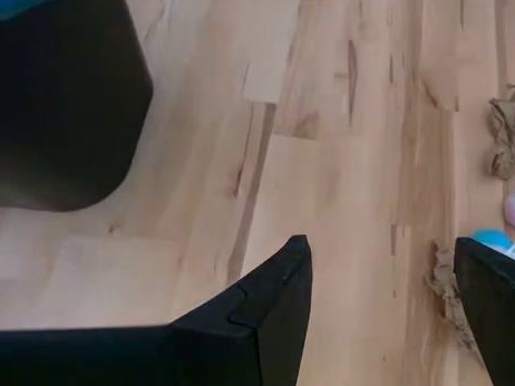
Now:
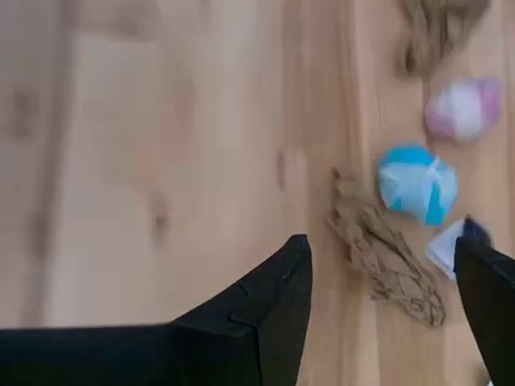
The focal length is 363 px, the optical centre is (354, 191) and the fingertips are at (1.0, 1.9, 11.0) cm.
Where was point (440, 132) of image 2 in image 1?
out of view
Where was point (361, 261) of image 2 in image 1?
[452, 315]
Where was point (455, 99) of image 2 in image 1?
out of view
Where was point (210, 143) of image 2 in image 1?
[345, 214]
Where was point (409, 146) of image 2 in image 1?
[491, 231]
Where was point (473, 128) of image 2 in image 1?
out of view
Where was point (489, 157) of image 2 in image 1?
out of view
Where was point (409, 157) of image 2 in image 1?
[491, 240]
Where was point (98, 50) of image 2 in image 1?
[282, 144]
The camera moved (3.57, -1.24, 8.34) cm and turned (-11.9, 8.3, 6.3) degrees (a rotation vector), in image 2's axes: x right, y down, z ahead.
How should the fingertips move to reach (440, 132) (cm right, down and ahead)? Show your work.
Same point in image 1: out of view, so can't triangulate
Depth by eye: about 25.5 cm
Right of the camera = (x - centre x) * depth / focal length = (440 - 354) * 25.5 / 363 = 6.0 cm
Down from the camera = (y - centre y) * depth / focal length = (132 - 191) * 25.5 / 363 = -4.1 cm
From the fingertips = (right, down, depth) - fingertips = (6.0, -4.1, 25.5) - (1.0, 1.9, 11.0) = (5.0, -6.0, 14.5) cm
Between the fingers? no
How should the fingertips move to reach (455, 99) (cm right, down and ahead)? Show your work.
Same point in image 1: out of view, so can't triangulate
Depth by eye: about 23.9 cm
Right of the camera = (x - centre x) * depth / focal length = (455 - 354) * 23.9 / 363 = 6.6 cm
Down from the camera = (y - centre y) * depth / focal length = (99 - 191) * 23.9 / 363 = -6.1 cm
From the fingertips = (right, down, depth) - fingertips = (6.6, -6.1, 23.9) - (1.0, 1.9, 11.0) = (5.6, -8.0, 12.9) cm
Between the fingers? no
